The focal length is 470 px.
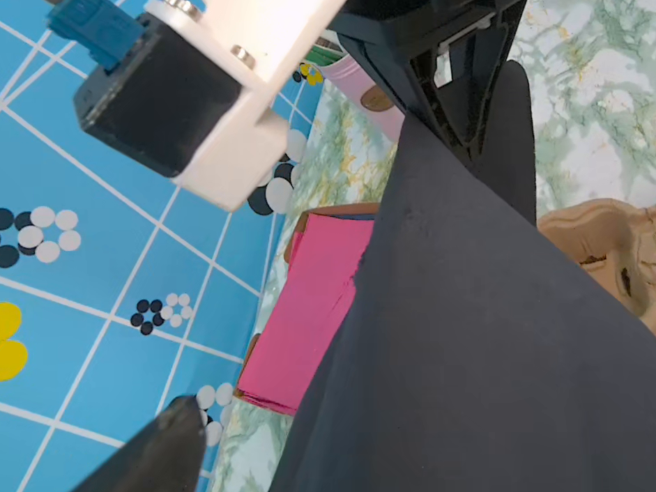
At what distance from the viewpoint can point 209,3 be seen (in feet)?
0.426

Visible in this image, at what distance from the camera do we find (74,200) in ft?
1.929

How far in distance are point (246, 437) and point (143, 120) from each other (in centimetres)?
53.0

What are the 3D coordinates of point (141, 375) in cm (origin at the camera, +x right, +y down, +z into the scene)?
(-20.4, 13.1, 62.9)

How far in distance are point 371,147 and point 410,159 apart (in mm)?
513

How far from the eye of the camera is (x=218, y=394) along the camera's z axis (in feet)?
2.263

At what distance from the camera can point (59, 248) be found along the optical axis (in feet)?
1.884

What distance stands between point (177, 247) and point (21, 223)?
0.169 meters

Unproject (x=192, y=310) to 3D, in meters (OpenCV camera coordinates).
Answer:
(-0.166, 0.070, 0.680)

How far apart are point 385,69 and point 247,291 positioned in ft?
1.997

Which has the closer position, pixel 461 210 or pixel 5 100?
pixel 461 210

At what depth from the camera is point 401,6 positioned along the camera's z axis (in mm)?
139

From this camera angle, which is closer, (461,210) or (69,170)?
(461,210)

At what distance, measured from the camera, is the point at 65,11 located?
0.380ft

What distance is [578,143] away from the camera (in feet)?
1.440

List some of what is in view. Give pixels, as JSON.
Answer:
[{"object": "black napkin", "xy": [455, 379]}]

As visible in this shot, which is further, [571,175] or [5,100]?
[5,100]

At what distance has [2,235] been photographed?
1.771ft
